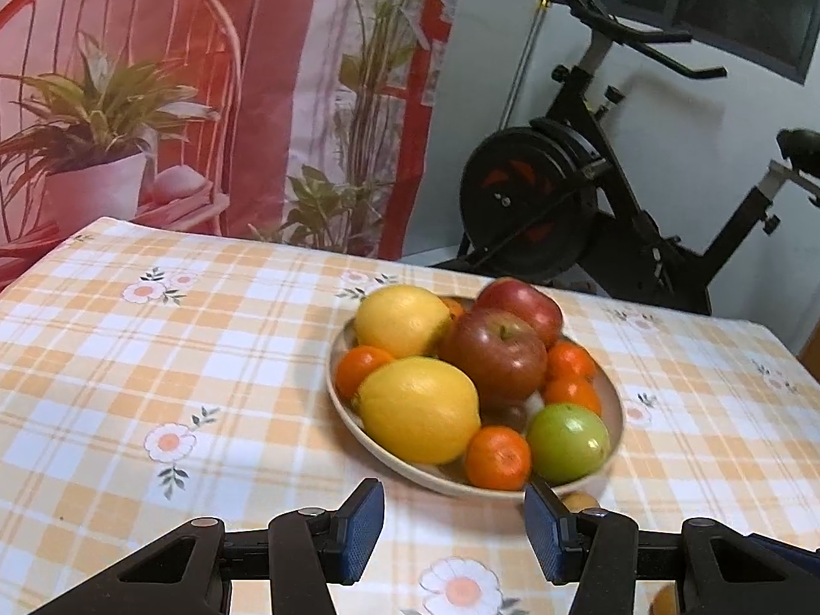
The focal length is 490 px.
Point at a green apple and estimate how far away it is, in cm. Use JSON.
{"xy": [568, 438], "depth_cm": 25.6}
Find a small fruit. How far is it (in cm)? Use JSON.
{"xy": [499, 453], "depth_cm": 24.9}
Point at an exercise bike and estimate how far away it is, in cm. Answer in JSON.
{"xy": [532, 182], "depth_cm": 130.5}
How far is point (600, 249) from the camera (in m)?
1.288
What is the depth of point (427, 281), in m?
0.459
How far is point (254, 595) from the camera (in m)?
0.189
